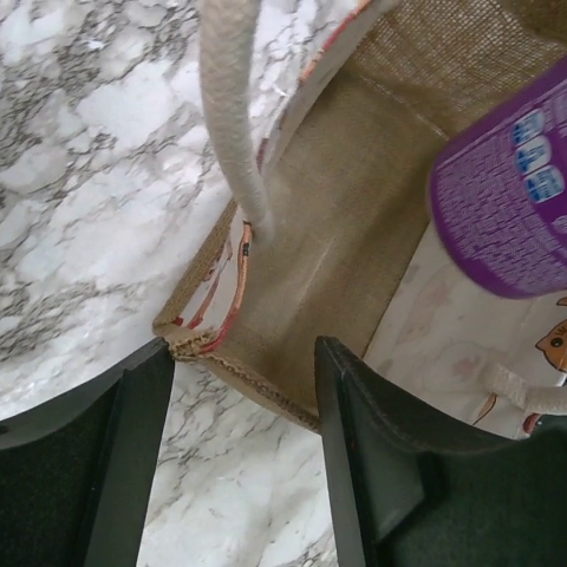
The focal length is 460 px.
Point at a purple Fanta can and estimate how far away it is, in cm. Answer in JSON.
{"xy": [535, 188], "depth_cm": 12.2}
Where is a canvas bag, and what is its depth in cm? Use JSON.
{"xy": [333, 215], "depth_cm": 30.6}
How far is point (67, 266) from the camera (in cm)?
26.8
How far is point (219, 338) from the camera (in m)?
0.136
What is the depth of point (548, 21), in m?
0.191
